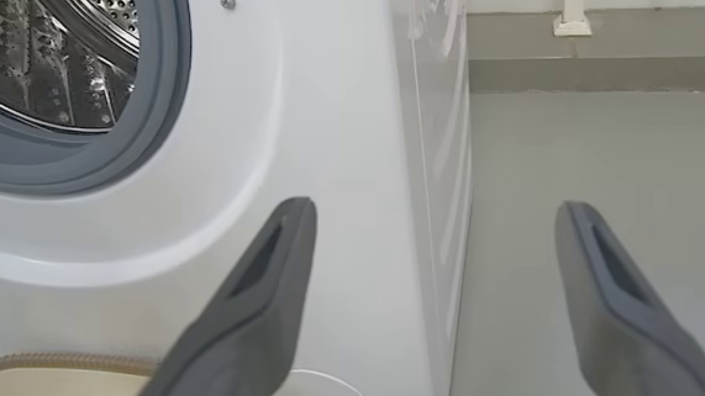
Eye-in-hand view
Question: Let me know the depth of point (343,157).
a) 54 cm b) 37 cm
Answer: b

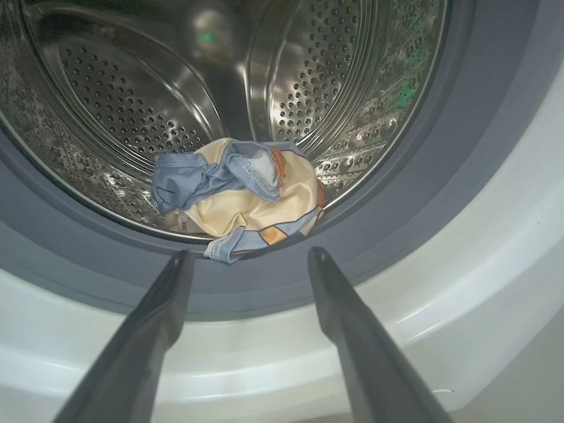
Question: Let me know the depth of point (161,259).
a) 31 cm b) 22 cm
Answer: b

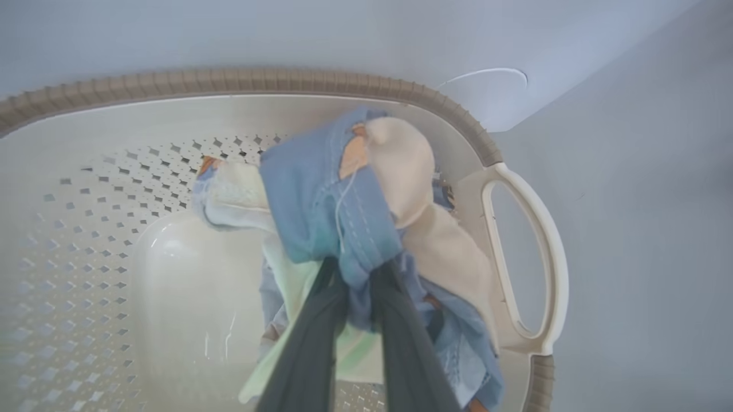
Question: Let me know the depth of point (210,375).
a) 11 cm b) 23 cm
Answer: b

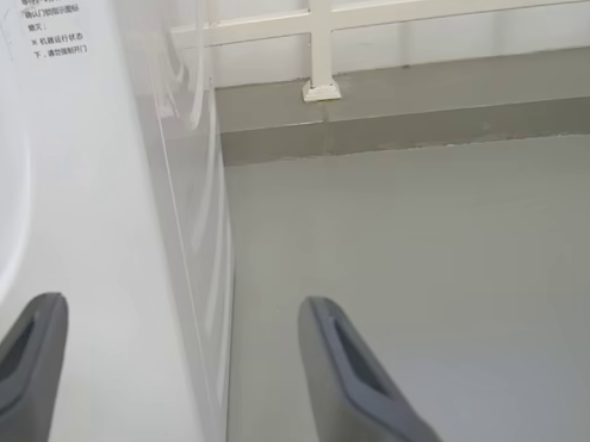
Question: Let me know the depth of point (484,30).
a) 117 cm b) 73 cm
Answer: a

